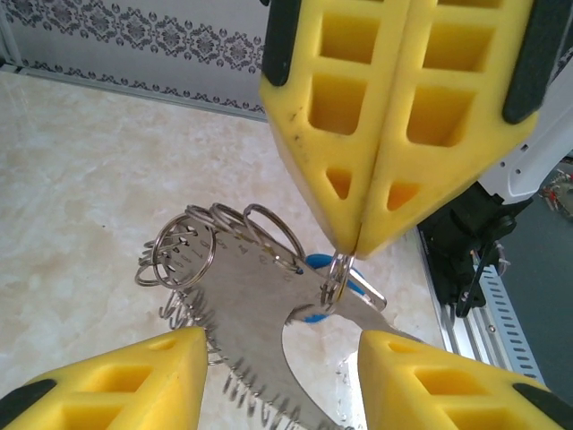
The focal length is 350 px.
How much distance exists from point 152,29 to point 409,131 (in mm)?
664

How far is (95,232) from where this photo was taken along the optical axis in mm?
433

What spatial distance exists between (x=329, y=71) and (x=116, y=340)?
1.247ft

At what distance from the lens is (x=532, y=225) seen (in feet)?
2.068

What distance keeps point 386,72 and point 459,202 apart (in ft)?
1.495

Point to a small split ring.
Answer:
(339, 274)

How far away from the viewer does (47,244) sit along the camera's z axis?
0.410 metres

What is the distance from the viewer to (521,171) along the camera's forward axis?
390 millimetres

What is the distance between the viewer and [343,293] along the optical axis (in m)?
0.095

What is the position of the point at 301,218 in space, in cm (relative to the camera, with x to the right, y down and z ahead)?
(3.1, 0.0, 52.1)

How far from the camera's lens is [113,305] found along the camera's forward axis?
1.261 ft

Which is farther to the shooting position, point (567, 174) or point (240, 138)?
point (567, 174)

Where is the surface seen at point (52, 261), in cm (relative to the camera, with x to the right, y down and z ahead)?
(-26.1, 4.9, 39.9)

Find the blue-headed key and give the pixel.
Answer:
(317, 263)

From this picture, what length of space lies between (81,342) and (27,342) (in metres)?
0.050

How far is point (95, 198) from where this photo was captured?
18.24 inches

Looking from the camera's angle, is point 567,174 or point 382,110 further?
point 567,174

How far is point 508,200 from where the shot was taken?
0.408 m

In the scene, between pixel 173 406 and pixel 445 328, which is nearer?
pixel 173 406
